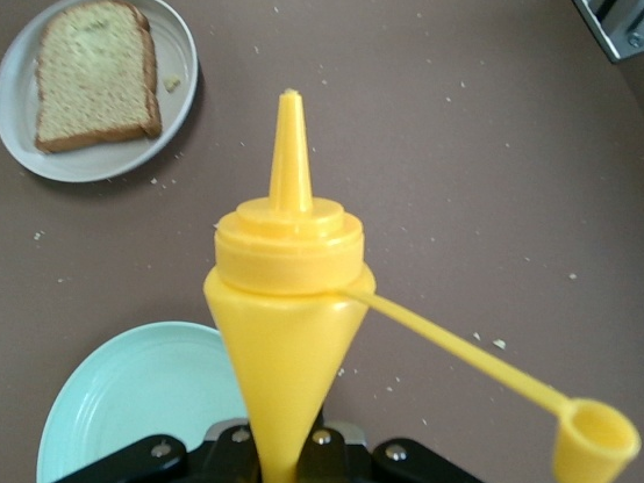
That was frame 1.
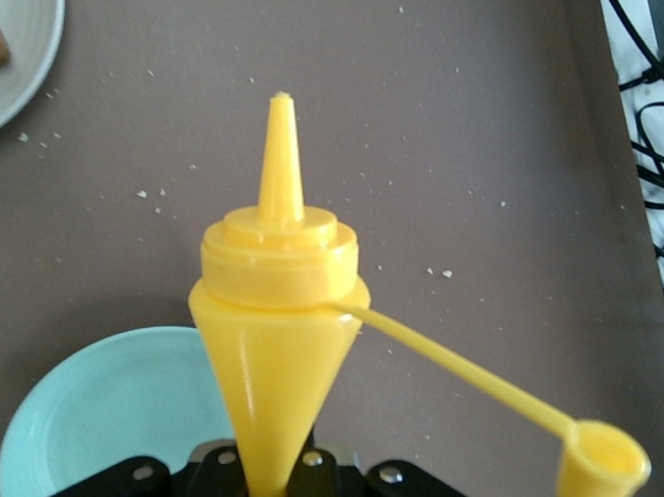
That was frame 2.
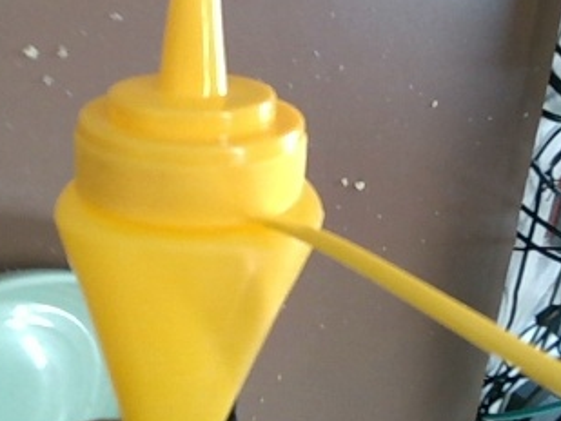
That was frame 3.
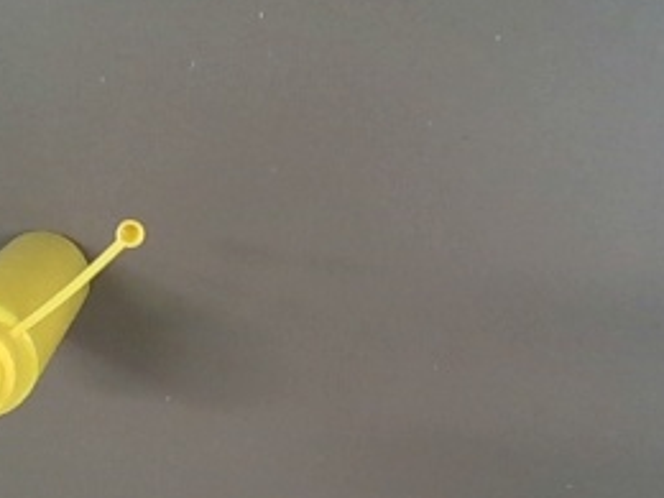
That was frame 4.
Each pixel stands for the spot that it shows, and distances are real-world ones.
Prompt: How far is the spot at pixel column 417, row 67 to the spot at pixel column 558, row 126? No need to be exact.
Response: 75 millimetres.

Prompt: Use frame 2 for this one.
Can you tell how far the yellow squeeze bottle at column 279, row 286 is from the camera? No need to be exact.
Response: 103 millimetres.

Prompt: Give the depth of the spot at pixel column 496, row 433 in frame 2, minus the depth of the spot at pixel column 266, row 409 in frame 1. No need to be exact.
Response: 347 millimetres.

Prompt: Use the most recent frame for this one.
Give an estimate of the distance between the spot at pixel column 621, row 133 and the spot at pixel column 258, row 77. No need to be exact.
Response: 179 millimetres.

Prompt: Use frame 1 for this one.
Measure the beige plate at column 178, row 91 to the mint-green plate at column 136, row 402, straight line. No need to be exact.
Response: 278 millimetres.

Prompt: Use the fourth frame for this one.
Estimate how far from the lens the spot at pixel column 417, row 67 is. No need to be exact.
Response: 484 millimetres.

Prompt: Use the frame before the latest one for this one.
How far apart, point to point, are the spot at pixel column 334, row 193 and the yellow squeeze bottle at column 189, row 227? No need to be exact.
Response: 346 millimetres.

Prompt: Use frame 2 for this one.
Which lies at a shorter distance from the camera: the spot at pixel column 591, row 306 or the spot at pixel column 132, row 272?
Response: The spot at pixel column 132, row 272.

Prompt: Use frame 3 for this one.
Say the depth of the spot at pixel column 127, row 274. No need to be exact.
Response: 106 millimetres.

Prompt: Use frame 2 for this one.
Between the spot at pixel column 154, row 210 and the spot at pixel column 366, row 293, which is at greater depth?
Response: The spot at pixel column 154, row 210.

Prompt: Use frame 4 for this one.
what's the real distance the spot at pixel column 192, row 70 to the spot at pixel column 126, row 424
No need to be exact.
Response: 187 millimetres.

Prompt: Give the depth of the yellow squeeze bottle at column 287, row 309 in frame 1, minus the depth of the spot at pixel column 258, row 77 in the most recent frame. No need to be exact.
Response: -378 millimetres.

